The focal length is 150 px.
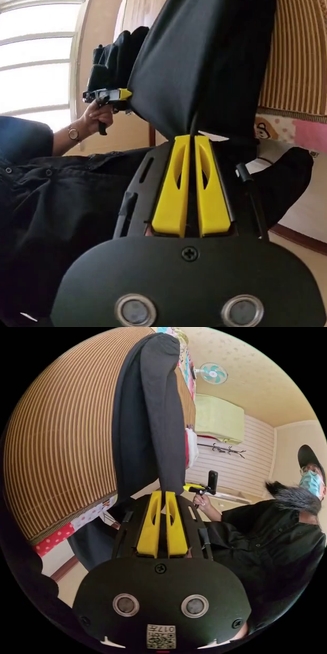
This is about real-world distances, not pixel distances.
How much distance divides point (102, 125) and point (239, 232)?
42.8cm

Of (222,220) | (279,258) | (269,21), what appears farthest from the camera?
(269,21)

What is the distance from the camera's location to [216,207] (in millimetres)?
68

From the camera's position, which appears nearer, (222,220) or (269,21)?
(222,220)

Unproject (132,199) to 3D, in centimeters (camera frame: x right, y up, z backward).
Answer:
(-1.6, -1.9, -7.9)

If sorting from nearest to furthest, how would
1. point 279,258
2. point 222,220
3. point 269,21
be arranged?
point 279,258 < point 222,220 < point 269,21

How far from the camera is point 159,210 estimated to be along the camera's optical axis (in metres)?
0.071

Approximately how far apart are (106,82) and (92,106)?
4.86 inches

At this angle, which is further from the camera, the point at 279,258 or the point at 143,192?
the point at 143,192

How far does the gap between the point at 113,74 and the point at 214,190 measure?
52.1 cm

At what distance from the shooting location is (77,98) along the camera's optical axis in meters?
1.271

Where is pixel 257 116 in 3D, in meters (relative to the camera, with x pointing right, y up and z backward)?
(0.140, 0.069, -0.184)

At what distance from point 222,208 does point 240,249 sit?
2.4 cm

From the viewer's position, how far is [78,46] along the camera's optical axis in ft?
3.398

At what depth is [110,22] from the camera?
97.9 centimetres

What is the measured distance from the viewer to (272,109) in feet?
0.527

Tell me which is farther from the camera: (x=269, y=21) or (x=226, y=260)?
(x=269, y=21)

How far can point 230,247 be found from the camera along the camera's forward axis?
0.156 ft

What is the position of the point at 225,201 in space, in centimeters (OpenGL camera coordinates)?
(3.1, -2.0, -7.0)

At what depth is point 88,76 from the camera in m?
1.202

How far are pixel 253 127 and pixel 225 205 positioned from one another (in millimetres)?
182

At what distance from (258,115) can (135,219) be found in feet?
0.702

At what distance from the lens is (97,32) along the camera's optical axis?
1.006 m
